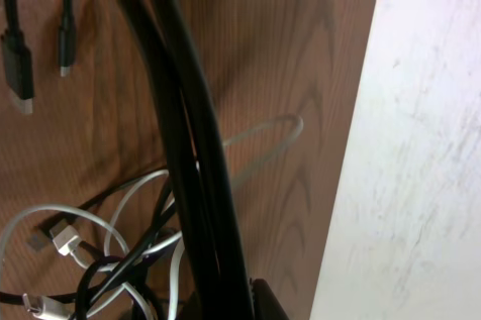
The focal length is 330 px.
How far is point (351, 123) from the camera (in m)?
0.472
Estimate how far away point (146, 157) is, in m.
0.282
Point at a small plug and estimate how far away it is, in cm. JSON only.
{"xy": [16, 55], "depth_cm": 18.6}
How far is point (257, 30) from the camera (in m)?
0.294
